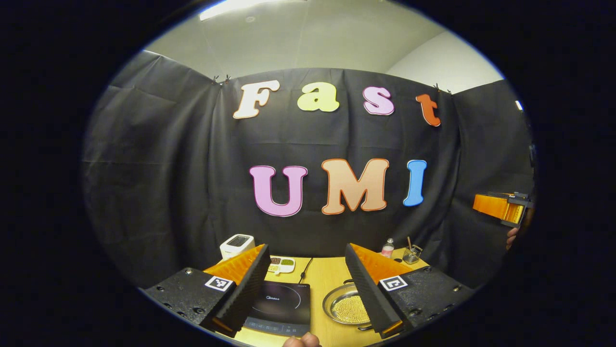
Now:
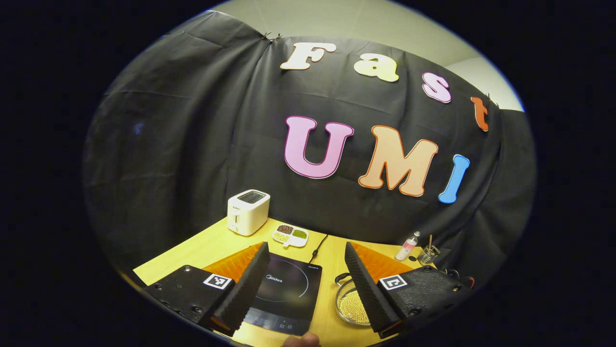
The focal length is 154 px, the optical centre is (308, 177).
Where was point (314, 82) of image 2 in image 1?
[265, 129]
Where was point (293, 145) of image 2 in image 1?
[260, 192]
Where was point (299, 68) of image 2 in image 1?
[249, 115]
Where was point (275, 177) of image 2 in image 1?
[253, 220]
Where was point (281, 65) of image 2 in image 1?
[233, 115]
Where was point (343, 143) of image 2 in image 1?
[301, 183]
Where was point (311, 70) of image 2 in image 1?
[261, 116]
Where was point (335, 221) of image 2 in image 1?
[315, 246]
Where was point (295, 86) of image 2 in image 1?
[249, 136]
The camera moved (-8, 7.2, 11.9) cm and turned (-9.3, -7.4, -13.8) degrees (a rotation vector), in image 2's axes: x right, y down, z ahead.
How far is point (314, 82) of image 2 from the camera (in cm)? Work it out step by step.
In image 1: (265, 129)
Lens distortion: too large to triangulate
Estimated depth: about 62.5 cm
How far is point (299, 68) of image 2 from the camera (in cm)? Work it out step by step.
In image 1: (249, 115)
Lens distortion: too large to triangulate
Estimated depth: about 63.2 cm
